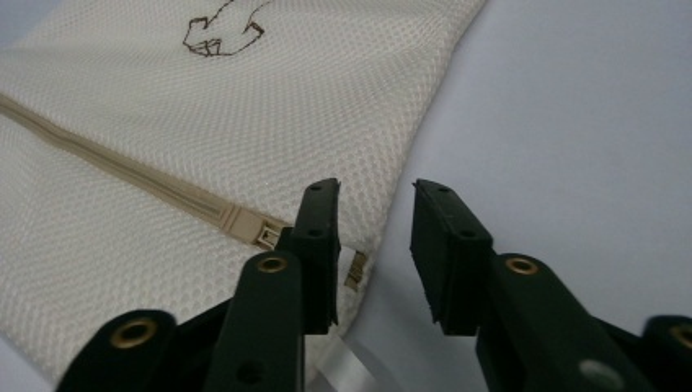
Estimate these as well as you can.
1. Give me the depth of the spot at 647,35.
About 17 cm from the camera.
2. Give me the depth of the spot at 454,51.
About 19 cm from the camera.
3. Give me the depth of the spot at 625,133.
About 15 cm from the camera.
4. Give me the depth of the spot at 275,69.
About 19 cm from the camera.
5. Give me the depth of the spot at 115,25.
About 24 cm from the camera.
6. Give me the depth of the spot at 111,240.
About 14 cm from the camera.
